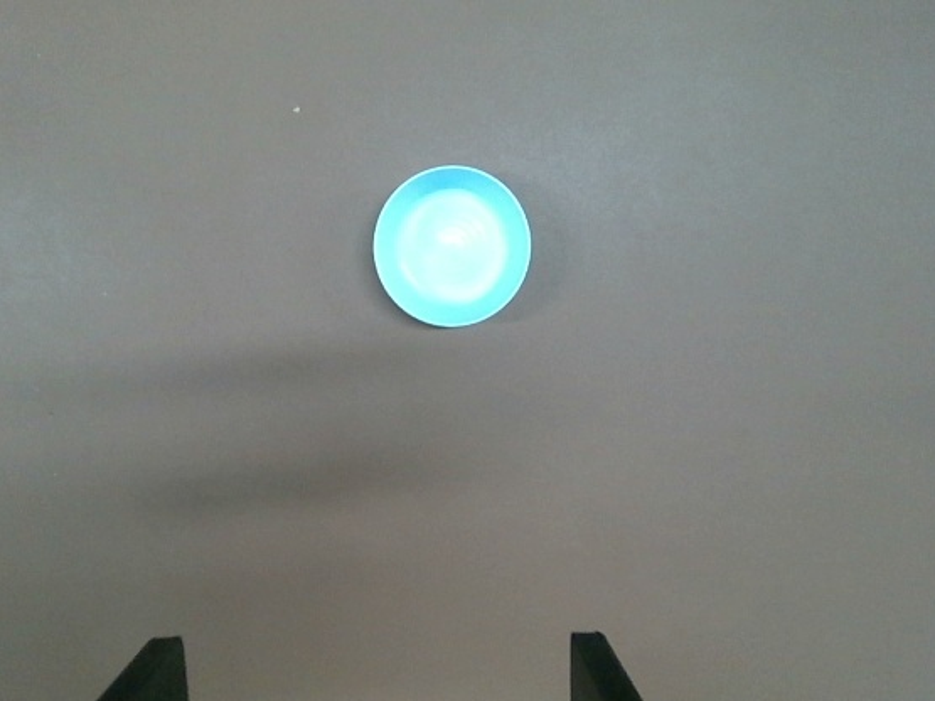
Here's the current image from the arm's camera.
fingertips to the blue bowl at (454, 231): 41.9 cm
